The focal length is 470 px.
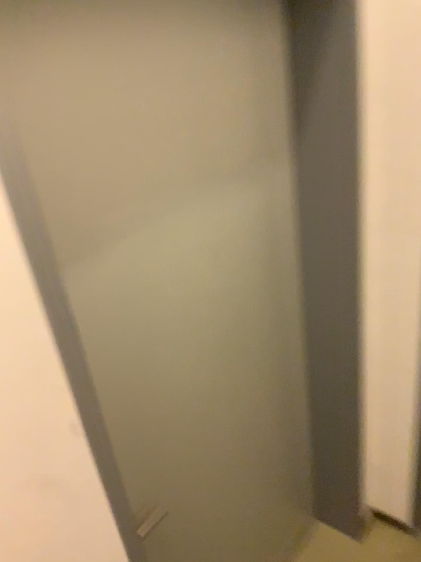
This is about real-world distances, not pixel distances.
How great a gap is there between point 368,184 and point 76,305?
0.90 metres

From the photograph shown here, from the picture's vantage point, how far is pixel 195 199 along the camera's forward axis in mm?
1057

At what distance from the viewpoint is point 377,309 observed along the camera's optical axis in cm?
152

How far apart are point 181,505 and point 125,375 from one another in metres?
0.47

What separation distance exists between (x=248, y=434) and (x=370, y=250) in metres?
0.68

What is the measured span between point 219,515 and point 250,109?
114 cm

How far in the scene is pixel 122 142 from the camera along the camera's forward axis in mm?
901

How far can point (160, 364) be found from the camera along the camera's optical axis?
107cm

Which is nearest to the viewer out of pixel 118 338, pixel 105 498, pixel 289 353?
pixel 105 498

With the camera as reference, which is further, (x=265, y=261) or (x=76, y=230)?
(x=265, y=261)

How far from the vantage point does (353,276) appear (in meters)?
1.55

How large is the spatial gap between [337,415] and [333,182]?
0.83 meters

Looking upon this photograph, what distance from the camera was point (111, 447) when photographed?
1.05 m

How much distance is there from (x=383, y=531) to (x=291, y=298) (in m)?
1.16

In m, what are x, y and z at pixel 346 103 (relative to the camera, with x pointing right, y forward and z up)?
(0.38, 1.31, 0.48)

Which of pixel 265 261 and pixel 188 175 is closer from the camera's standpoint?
pixel 188 175

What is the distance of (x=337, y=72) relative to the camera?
1257 mm

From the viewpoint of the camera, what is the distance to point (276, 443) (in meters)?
1.55

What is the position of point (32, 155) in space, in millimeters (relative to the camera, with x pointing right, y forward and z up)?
(-299, 799, 202)

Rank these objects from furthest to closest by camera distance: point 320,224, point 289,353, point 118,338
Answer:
point 289,353, point 320,224, point 118,338

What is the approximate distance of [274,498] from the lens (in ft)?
5.23

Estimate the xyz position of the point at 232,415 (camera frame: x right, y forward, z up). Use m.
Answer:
(0.06, 1.28, -0.38)
